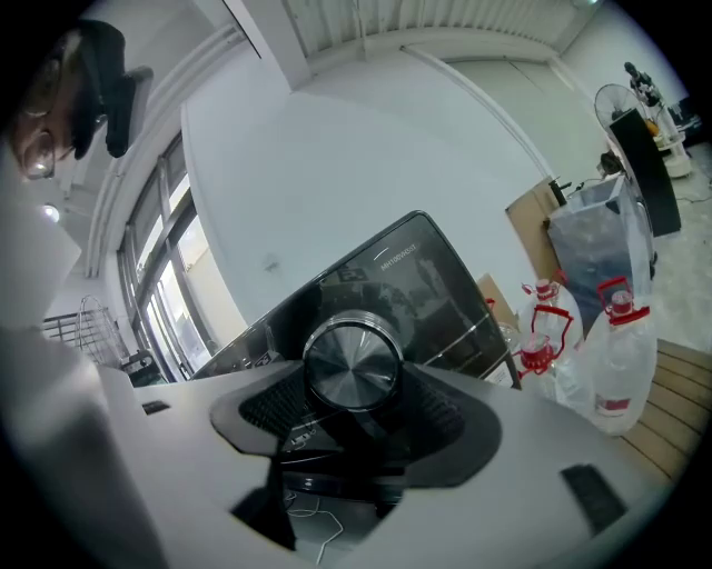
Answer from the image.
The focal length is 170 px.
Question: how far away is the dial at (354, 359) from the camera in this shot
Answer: 9.2 cm.

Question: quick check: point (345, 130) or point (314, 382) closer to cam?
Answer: Point (314, 382).

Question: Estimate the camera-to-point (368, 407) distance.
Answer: 8.8 cm.

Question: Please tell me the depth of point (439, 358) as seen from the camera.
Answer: 10.4 cm.

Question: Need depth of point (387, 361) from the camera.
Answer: 9.0 cm.

